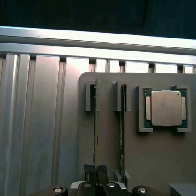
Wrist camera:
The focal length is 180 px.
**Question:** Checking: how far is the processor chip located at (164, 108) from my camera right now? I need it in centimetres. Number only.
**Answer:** 21.6

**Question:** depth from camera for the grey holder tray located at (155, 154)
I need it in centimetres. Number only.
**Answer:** 22.4

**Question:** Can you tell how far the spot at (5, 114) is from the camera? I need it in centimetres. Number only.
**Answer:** 22.2

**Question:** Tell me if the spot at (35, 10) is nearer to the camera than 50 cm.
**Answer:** No

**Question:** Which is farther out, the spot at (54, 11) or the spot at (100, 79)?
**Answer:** spot at (54, 11)

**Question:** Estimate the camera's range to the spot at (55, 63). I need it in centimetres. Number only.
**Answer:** 23.3

